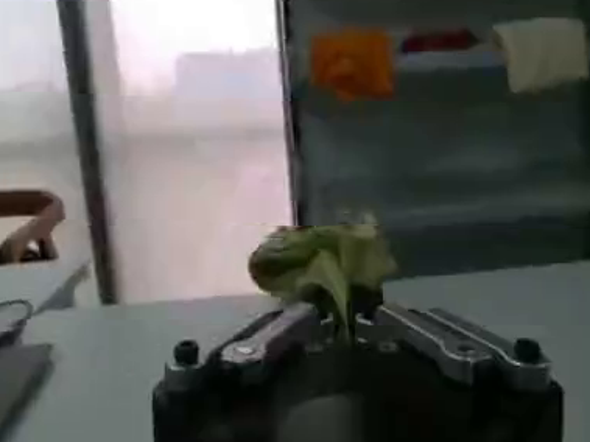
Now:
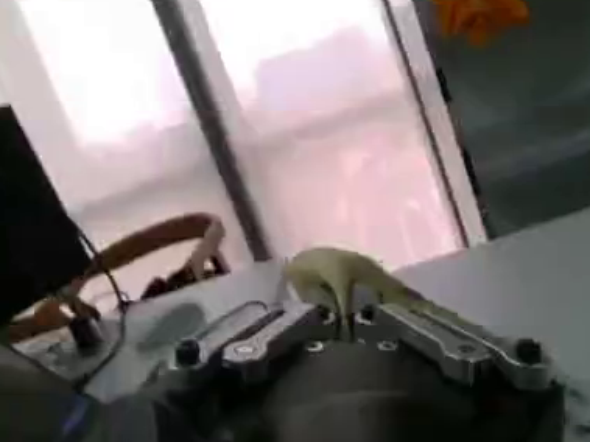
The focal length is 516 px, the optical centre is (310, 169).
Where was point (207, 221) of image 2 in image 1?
[48, 201]
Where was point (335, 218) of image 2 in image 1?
[185, 230]
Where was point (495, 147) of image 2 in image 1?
[341, 201]
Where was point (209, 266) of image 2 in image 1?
[34, 248]
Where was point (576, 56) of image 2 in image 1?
[438, 138]
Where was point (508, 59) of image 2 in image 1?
[378, 124]
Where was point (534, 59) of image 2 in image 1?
[401, 130]
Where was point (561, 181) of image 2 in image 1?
[397, 247]
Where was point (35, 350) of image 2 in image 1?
out of view
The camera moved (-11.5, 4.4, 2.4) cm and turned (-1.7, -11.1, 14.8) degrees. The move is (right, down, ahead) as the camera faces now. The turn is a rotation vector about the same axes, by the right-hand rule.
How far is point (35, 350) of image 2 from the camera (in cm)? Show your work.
Same point in image 1: out of view, so can't triangulate
Estimated depth ≈ 85.4 cm
